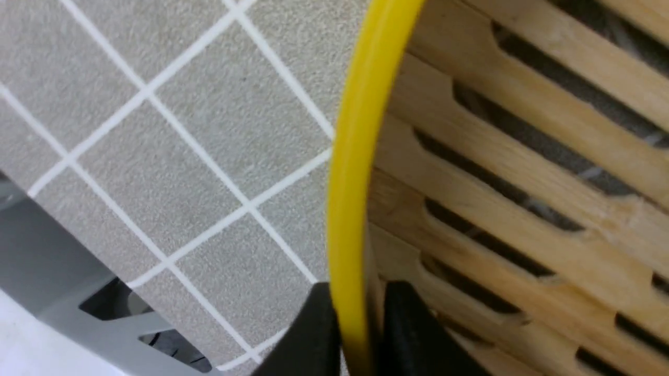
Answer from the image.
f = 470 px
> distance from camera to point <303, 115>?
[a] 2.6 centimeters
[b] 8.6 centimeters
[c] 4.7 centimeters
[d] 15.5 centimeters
[d]
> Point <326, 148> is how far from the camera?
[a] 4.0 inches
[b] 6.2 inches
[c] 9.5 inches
[b]
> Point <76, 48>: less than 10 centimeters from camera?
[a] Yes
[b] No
[b]
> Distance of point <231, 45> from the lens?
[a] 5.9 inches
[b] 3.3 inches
[a]
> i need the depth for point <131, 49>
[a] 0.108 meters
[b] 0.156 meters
[b]
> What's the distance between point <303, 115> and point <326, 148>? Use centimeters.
1.3 centimeters
